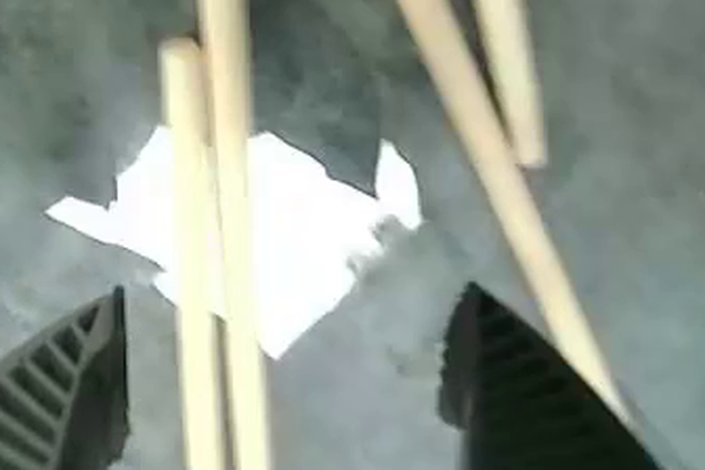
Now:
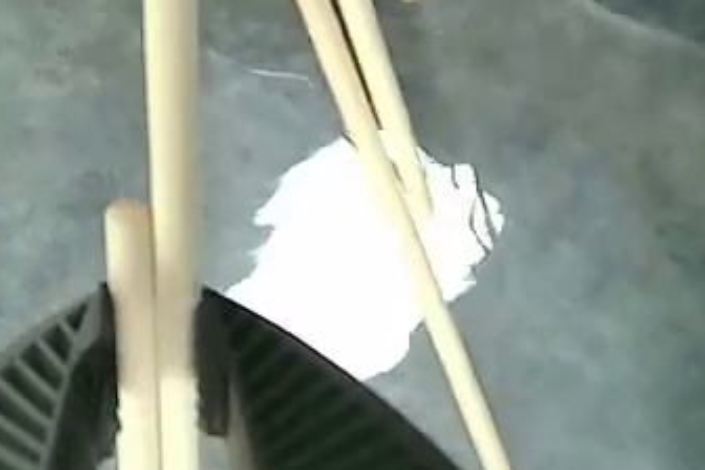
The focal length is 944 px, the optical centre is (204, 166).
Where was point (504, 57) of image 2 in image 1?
out of view
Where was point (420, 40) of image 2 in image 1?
out of view
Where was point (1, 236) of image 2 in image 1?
out of view
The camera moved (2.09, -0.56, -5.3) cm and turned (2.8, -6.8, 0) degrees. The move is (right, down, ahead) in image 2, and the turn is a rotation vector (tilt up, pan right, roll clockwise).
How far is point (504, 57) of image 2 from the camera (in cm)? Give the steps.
In image 1: out of view, so can't triangulate
Estimated depth ~ 17.8 cm
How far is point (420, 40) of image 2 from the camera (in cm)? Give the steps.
In image 1: out of view, so can't triangulate
Estimated depth ~ 17.8 cm
